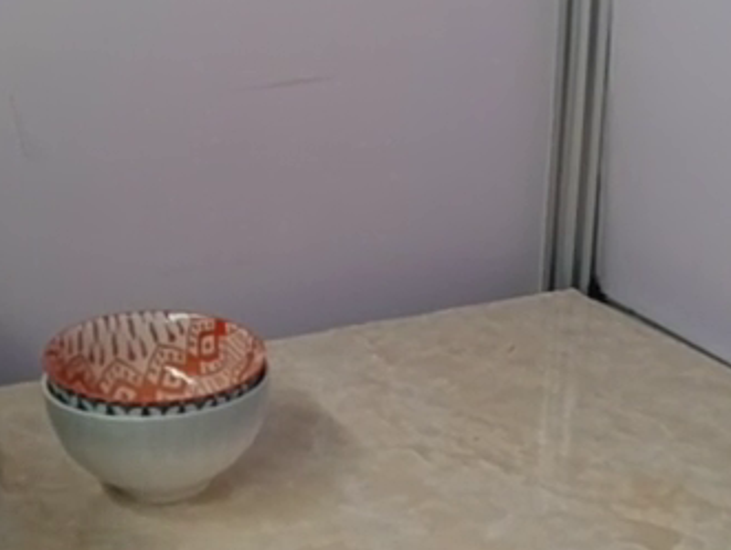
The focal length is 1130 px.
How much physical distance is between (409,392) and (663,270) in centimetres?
27.3

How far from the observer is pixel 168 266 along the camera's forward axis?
31.98 inches

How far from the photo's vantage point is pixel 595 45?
0.901 metres

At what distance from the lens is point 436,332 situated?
0.823m

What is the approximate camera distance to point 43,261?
768 millimetres

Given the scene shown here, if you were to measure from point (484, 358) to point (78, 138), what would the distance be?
1.044ft

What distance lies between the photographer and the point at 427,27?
0.851 m

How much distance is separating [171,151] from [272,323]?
0.529 feet

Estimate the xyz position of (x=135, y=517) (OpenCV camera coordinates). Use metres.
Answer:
(-0.119, 0.126, 0.570)

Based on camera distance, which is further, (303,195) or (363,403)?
(303,195)

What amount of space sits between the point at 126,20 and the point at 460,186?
12.00 inches

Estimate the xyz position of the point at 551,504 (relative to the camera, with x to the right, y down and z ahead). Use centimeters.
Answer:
(9.9, 12.2, 58.8)

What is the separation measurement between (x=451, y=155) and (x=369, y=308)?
0.453 feet

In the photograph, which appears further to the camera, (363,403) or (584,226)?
(584,226)

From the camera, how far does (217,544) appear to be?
0.546 metres

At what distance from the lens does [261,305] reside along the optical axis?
2.810 feet

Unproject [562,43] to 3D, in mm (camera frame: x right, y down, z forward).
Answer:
(161, -190, 907)

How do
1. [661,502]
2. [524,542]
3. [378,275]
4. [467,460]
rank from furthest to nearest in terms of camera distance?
[378,275] > [467,460] > [661,502] > [524,542]

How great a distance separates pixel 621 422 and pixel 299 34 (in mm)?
357

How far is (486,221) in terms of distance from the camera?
93.2 cm

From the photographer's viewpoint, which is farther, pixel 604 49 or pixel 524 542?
pixel 604 49

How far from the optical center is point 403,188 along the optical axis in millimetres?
883

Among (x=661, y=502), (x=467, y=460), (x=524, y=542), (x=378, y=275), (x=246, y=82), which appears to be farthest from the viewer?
(x=378, y=275)
